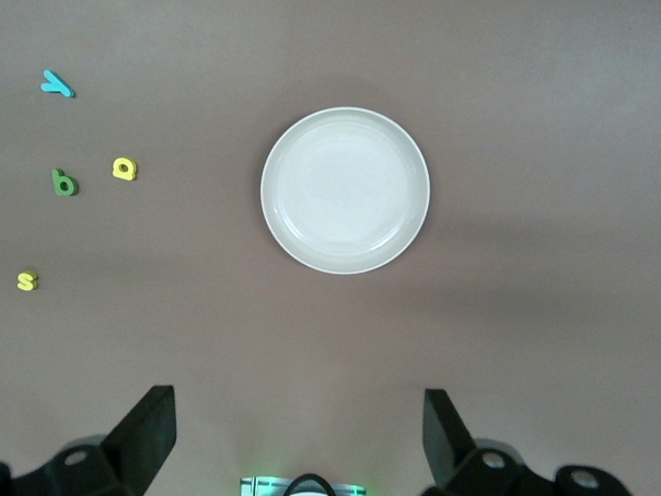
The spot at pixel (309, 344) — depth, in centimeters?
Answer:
58.4
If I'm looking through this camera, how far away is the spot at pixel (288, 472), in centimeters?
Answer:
65.3
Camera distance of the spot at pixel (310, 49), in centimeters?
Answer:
47.0
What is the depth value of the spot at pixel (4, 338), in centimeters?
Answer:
58.9
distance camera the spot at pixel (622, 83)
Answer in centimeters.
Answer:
47.6
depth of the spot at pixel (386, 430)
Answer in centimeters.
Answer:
62.5
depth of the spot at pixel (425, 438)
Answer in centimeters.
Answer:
14.5
